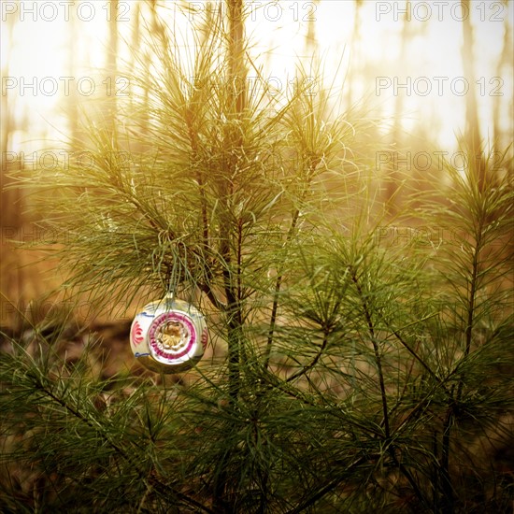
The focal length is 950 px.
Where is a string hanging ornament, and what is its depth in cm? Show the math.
Location: (168, 335)
Endpoints: (131, 347), (206, 324)
Size in pixels = √((206 - 131)² + (347 - 324)²) = 78 px
Physical size ≈ 6.5 cm
Distance from the camera = focal length × physical size / size in pixels = 950 × 6.5 / 78 = 79.2 cm
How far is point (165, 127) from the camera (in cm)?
78.9
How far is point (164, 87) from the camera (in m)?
0.784
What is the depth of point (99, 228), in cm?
81.3
